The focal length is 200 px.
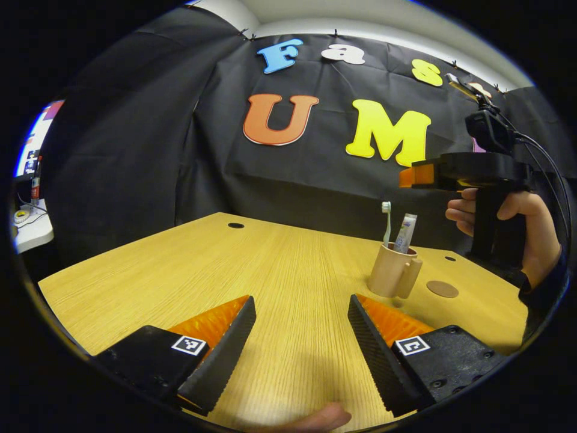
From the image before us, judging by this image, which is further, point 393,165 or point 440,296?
point 393,165

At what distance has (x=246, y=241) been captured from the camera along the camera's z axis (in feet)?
1.529

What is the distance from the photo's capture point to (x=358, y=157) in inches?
24.75

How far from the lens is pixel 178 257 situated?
12.00 inches

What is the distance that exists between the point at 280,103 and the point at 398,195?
617 mm

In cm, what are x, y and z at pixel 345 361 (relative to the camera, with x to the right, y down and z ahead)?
(5.2, 16.5, 13.3)

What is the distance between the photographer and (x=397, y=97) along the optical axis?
55.7 cm

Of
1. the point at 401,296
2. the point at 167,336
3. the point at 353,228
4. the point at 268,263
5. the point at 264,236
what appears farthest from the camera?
the point at 353,228

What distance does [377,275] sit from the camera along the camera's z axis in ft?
0.949

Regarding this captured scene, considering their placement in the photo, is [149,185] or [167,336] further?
[149,185]

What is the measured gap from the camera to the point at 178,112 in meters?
0.560

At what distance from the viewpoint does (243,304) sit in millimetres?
126

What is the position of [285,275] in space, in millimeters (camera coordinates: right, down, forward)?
(-7, 117, 322)

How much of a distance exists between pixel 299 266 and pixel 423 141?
70.2 centimetres

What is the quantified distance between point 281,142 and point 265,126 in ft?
0.341

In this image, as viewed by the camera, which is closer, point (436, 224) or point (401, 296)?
point (401, 296)

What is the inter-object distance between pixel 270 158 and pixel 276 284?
21.27 inches

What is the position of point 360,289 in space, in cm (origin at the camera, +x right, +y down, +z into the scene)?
(12.6, 14.6, 29.9)

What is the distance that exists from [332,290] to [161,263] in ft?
0.965

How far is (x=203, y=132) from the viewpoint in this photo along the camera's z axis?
0.662m

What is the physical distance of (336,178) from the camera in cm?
65.1

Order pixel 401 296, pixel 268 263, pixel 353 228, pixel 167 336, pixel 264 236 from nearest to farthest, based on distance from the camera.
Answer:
pixel 167 336, pixel 401 296, pixel 268 263, pixel 264 236, pixel 353 228

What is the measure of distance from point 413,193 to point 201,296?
28.97 inches
